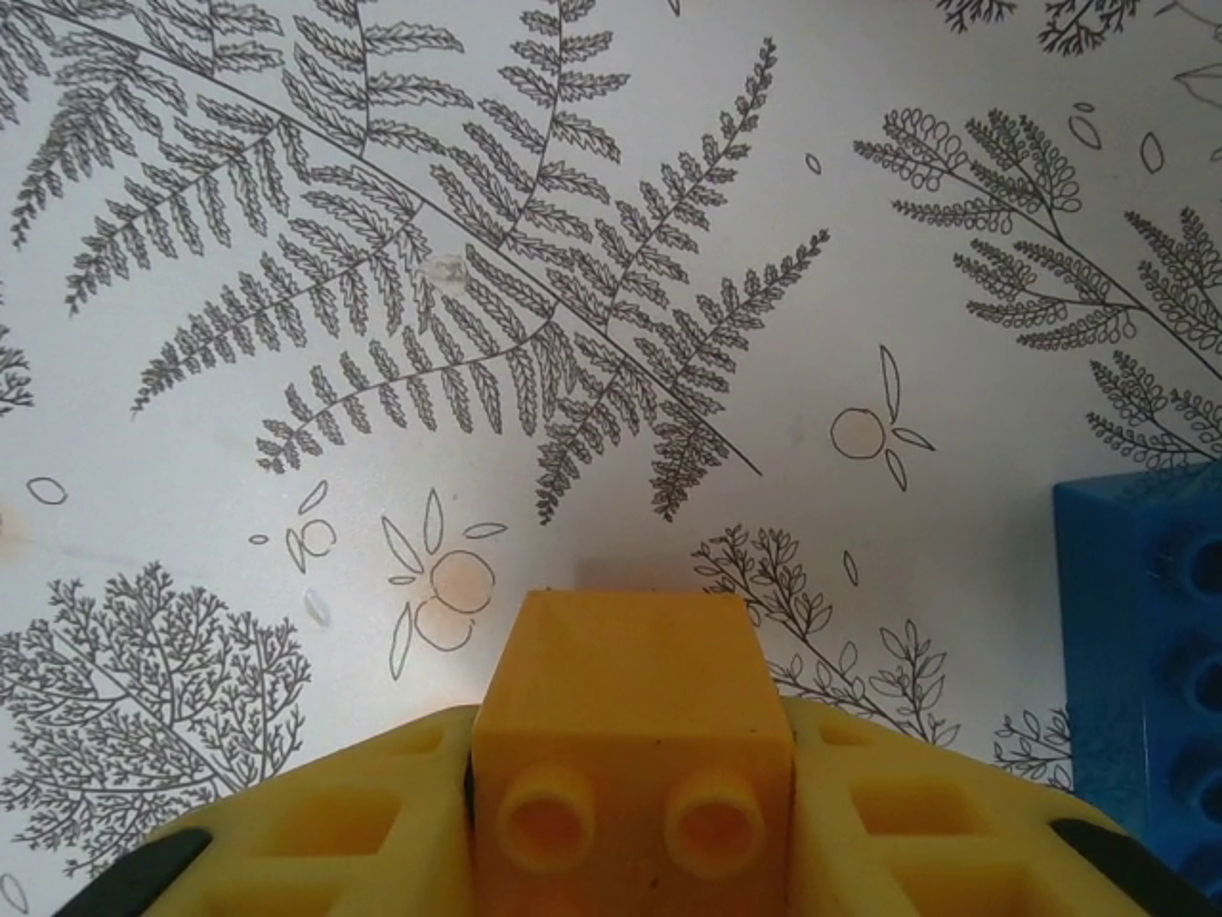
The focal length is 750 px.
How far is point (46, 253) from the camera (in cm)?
11.5
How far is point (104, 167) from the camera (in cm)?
11.3
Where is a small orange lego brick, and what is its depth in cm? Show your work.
Pixel: (634, 740)
Endpoints: (472, 754), (793, 754)
Apparent size = 793 − 472 = 321 px
Actual size ≈ 3.2 cm
Distance = focal length × actual size ÷ apparent size = 750 × 3.2 ÷ 321 = 7.5 cm
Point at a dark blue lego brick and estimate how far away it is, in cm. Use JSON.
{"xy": [1138, 535], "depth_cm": 9.7}
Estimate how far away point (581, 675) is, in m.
0.086
